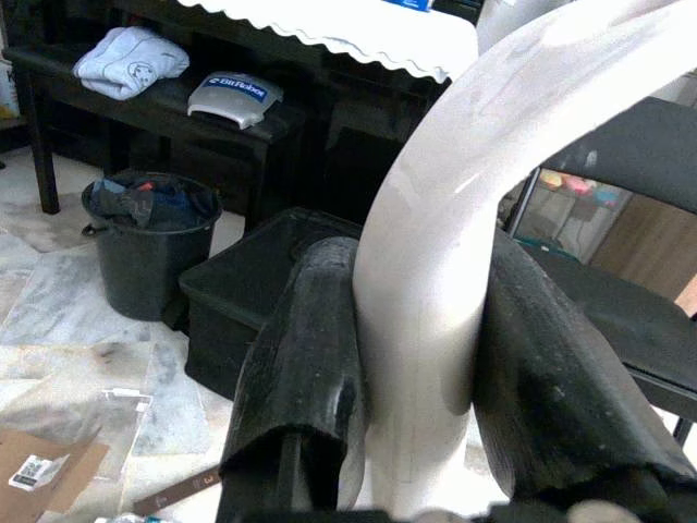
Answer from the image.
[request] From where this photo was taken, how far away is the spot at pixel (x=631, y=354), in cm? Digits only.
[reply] 70.2
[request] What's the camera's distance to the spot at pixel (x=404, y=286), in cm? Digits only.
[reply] 6.3
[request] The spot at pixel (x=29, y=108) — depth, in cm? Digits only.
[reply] 110.4
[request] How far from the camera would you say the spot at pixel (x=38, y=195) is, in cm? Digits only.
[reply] 131.6
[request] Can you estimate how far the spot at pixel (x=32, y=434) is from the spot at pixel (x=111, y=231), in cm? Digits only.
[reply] 38.6
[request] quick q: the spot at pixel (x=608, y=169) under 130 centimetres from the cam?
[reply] yes
